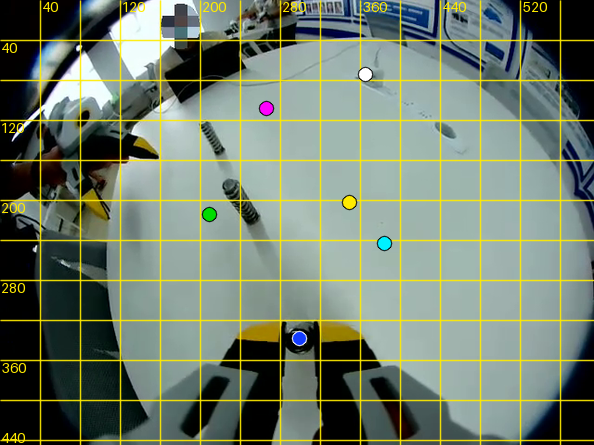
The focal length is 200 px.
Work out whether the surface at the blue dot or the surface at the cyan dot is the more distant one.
surface at the cyan dot

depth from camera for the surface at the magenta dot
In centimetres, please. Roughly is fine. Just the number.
28

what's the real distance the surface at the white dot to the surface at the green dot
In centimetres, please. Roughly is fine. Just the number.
36

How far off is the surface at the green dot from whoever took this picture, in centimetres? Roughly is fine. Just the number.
20

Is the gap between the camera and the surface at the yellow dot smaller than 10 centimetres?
No

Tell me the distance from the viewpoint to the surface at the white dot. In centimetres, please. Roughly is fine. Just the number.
26

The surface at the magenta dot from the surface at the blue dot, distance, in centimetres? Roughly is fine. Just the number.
33

